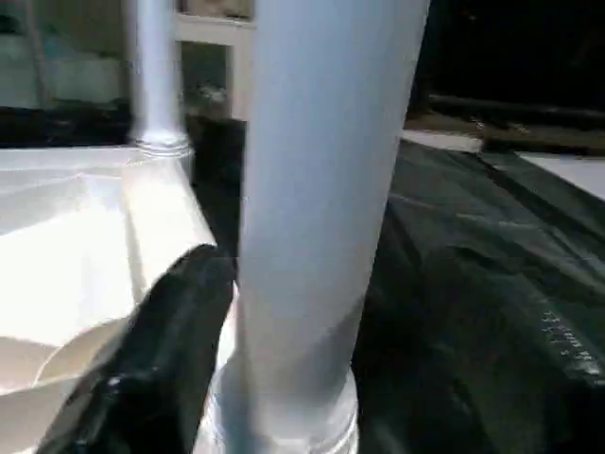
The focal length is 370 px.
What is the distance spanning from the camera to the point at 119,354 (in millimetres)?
48

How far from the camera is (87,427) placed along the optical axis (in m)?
0.041

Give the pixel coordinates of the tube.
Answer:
(312, 189)

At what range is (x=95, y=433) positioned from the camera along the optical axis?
41mm

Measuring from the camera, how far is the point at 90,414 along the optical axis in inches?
1.64

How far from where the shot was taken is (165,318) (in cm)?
5.4

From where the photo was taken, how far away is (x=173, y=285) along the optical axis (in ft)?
0.200
